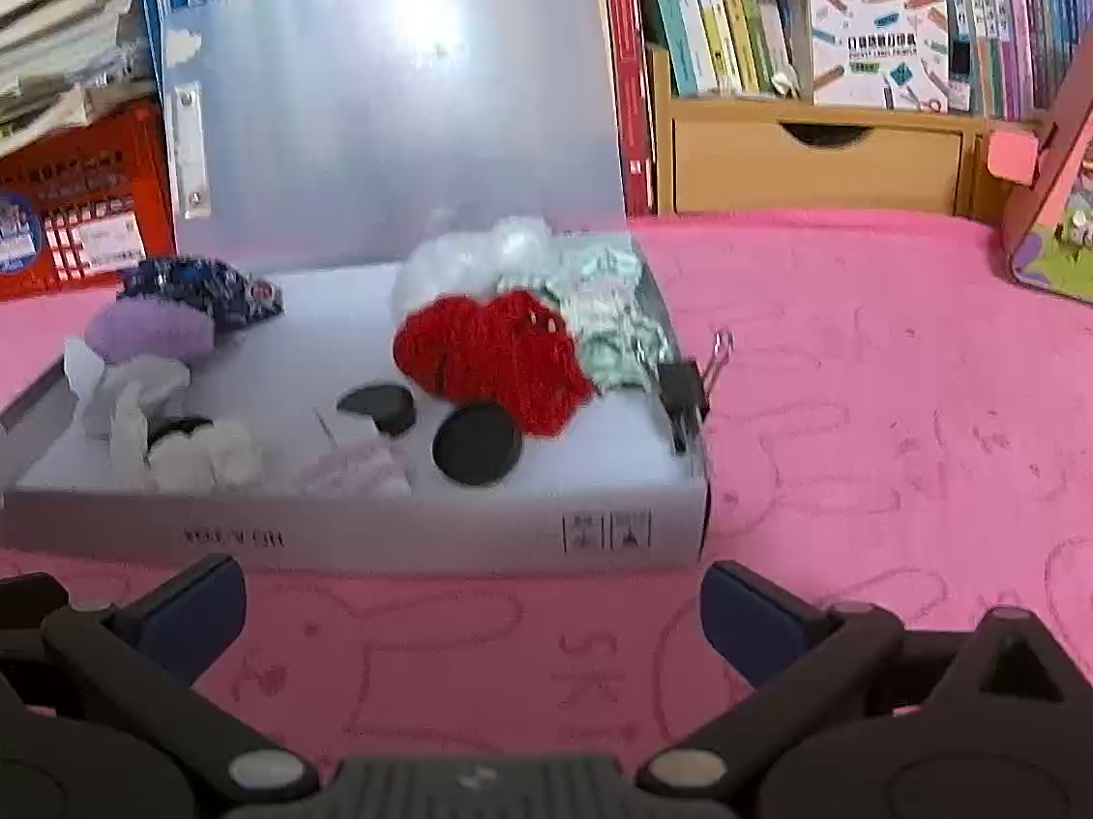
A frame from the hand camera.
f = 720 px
<question>Sliding the black round disc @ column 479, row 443 straight sideways in the image until it meets the black binder clip, which direction would it travel: left or right?</question>
<answer>right</answer>
<question>If the black round disc got shoved toward the black binder clip, would it move to the right from the camera's view?</question>
<answer>yes</answer>
